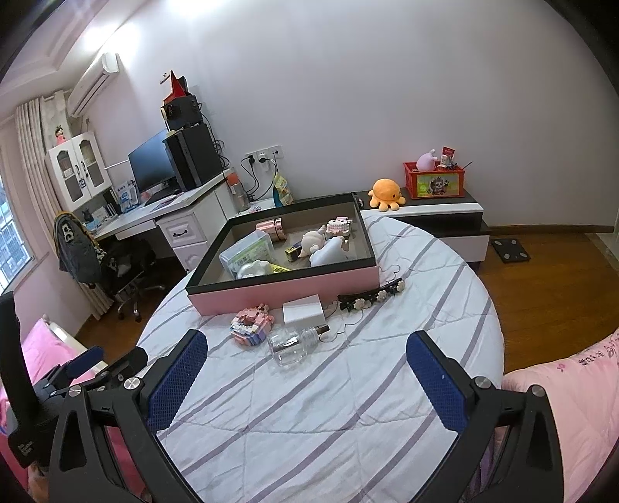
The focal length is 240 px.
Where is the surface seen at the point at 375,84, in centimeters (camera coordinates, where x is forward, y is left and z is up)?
(101.2, -39.3, 101.6)

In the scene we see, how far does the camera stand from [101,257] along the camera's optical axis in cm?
127.7

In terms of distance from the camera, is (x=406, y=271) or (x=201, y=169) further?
(x=201, y=169)

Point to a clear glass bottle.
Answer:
[295,343]

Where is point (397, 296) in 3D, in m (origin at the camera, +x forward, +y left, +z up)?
(0.294, -0.121, -0.040)

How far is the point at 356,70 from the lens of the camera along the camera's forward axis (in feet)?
3.220

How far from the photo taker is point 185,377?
0.274 ft

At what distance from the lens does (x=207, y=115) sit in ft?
4.181

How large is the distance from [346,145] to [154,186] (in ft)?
4.961

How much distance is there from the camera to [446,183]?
3.523 feet

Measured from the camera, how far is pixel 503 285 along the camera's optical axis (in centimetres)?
100.1

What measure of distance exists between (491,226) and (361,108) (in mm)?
1217

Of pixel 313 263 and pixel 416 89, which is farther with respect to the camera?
pixel 416 89

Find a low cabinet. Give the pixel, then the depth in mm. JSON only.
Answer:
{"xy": [437, 217], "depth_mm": 1050}

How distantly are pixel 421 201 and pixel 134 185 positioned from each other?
7.539 feet

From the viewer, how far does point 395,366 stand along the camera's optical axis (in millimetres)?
218

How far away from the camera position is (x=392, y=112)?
109.4cm

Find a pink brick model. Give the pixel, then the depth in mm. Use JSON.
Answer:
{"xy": [252, 324], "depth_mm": 311}

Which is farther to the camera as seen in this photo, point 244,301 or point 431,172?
point 431,172

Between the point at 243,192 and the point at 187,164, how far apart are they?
0.433 metres

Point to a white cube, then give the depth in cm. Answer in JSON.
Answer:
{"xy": [304, 310], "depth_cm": 29.6}
